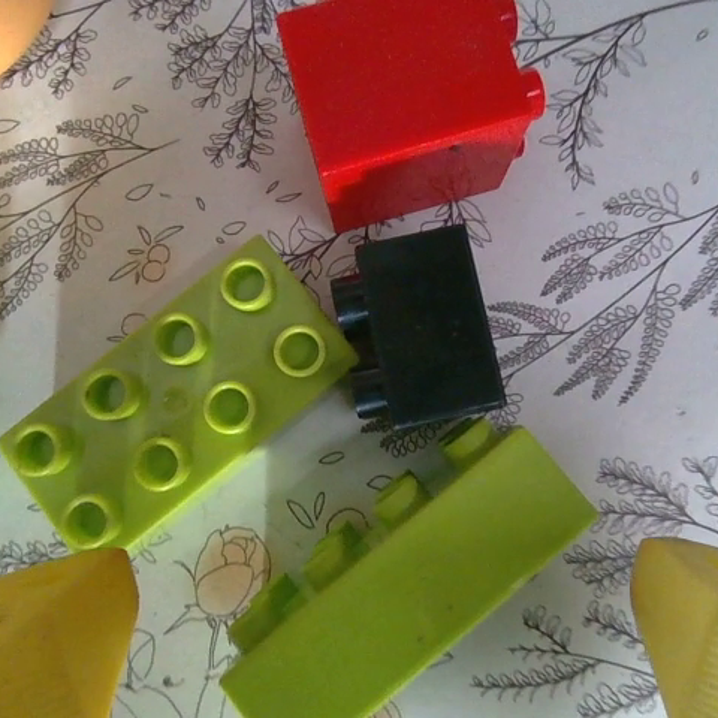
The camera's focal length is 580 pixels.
**Question:** If a robot asked for the rightmost of the studs-up lime lego at (172, 397) and the red lego at (412, 105) picked the studs-up lime lego at (172, 397), did it make a mistake?
(1) no
(2) yes
**Answer:** 2

**Question:** If a robot wrongly reported which side of the red lego at (412, 105) the studs-up lime lego at (172, 397) is on, what did it report, right or left?
(1) left
(2) right
**Answer:** 2

